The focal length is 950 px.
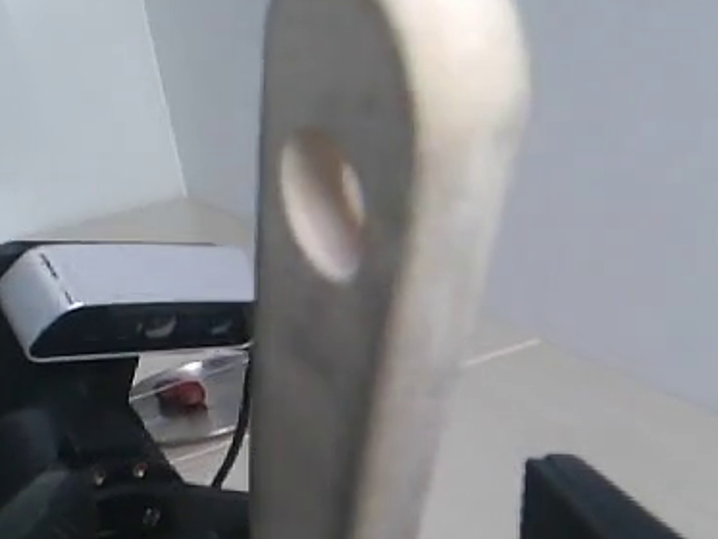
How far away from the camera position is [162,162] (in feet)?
6.930

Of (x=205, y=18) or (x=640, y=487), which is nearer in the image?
(x=640, y=487)

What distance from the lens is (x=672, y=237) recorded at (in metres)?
0.732

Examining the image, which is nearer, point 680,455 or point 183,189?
point 680,455

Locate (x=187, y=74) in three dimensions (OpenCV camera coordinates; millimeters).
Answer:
(-341, -389, 1868)

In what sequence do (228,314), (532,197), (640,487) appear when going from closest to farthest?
(228,314), (640,487), (532,197)

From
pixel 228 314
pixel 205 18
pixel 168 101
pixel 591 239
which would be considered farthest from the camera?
pixel 168 101

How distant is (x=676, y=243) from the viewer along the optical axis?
731mm

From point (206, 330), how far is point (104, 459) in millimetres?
47

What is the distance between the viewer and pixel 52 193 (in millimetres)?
2023

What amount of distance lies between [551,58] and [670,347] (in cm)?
25.4

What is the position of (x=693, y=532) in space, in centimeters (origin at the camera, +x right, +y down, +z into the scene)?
(20.4, 16.1, 60.1)

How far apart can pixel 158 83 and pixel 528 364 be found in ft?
4.570

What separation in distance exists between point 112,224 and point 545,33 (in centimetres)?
134.7

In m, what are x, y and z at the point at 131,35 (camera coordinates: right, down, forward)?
(-0.482, -0.497, 1.989)

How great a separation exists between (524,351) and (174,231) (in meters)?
1.011

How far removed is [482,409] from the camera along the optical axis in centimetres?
81.5

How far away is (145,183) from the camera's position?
2.113 m

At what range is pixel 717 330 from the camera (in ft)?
2.346

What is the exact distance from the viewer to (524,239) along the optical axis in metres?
0.919

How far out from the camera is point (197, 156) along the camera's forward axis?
1966 mm

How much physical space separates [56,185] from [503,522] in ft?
5.286

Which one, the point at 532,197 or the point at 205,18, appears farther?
the point at 205,18
